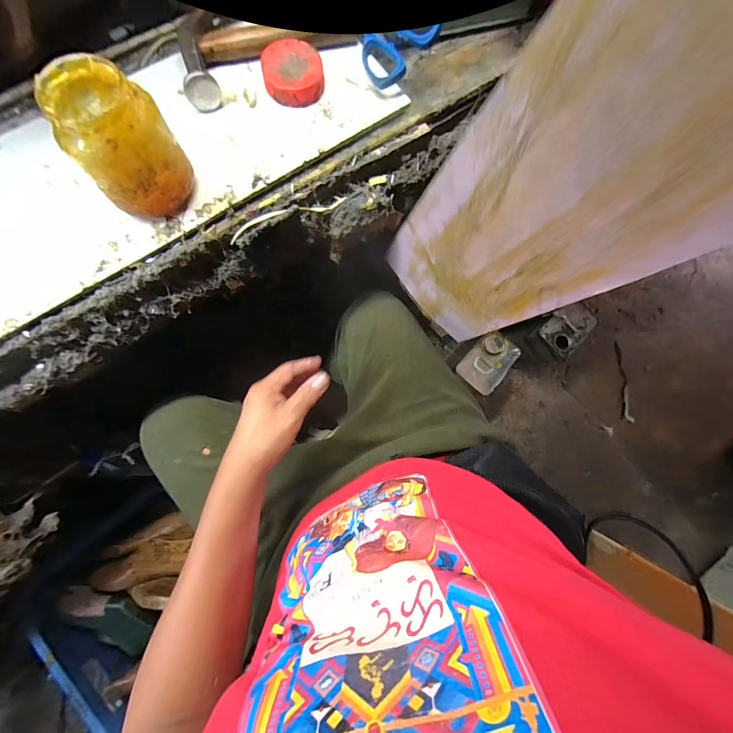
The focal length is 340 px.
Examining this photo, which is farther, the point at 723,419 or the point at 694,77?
the point at 723,419

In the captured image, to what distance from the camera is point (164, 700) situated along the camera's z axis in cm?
28.0

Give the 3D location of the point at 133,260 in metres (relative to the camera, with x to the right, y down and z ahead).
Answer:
(-0.229, -0.105, 0.332)

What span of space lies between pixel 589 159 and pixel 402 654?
33.8 centimetres

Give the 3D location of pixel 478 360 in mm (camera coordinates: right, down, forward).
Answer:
(273, -16, 824)

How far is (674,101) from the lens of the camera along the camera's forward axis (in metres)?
0.179

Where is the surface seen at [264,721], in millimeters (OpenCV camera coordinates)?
(-57, 196, 187)

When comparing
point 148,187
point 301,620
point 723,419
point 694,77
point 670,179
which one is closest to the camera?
point 694,77

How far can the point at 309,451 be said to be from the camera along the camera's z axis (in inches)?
18.28

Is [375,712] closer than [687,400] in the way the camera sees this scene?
Yes

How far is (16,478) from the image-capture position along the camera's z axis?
434 millimetres

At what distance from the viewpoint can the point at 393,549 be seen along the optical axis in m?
0.271

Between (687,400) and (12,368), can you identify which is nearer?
(12,368)

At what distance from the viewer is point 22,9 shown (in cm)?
35.0

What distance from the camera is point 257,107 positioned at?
373mm

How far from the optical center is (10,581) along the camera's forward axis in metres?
0.340

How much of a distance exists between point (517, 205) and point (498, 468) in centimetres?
29.8

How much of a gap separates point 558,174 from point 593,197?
0.030 m

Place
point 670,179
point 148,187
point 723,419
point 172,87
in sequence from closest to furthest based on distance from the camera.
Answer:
point 670,179
point 148,187
point 172,87
point 723,419

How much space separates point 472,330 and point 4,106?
59.2 cm

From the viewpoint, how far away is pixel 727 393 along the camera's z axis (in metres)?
1.095

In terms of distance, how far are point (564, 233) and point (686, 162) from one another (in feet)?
0.283

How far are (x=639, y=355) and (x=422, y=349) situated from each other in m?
1.004
